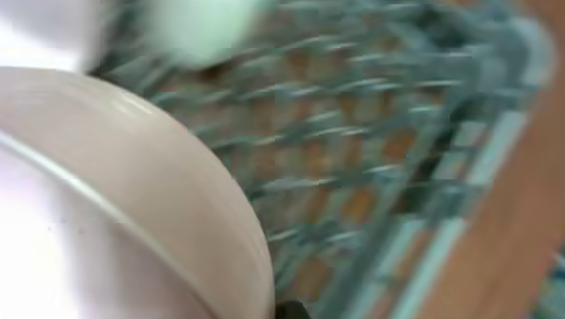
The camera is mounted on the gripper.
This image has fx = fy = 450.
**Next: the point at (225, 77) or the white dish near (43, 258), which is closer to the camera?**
The white dish near (43, 258) sits closer.

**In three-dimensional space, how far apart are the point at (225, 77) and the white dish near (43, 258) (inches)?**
approx 10.0 in

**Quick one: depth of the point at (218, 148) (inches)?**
I'd say 13.3 in.

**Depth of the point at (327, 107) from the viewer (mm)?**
It's about 375 mm away.

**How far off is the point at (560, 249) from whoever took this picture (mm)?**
It's 441 mm away.

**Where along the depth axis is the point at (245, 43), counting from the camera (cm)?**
About 35.9 cm from the camera.

